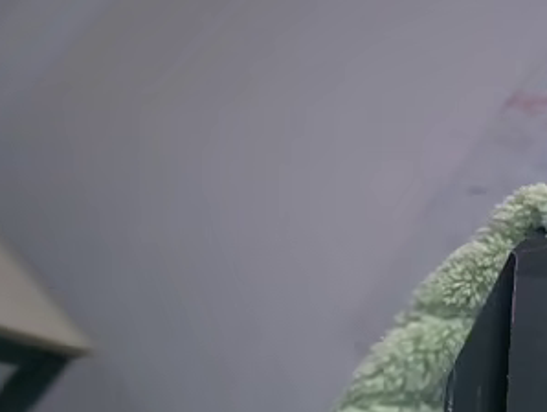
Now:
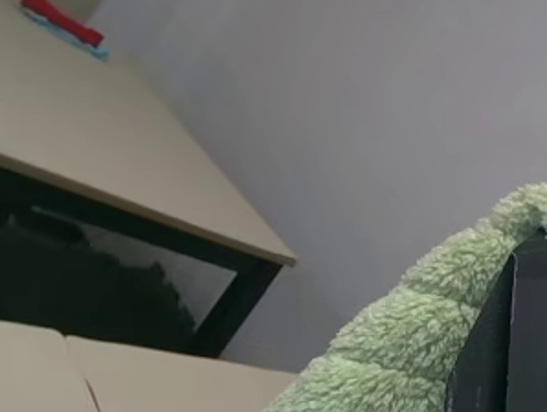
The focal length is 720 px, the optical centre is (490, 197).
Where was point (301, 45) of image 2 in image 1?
[117, 113]
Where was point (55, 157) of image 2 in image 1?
out of view
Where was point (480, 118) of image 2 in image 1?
[307, 199]
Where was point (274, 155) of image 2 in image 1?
[76, 230]
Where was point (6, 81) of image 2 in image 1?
out of view
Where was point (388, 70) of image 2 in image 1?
[212, 145]
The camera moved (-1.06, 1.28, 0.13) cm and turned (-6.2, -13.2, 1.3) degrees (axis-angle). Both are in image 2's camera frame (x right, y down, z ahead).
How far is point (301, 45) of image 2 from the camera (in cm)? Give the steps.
Match in image 1: (117, 113)
Lens distortion: small
Without the rotation = (117, 113) rotated by (6.2, 13.2, -1.3) degrees = (301, 49)
Disparity in y = 49 - 45 = 4 px, too small to triangulate
Depth ≈ 198.0 cm
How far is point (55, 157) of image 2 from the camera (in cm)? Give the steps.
Match in image 1: out of view, so can't triangulate
Depth ≈ 112.6 cm
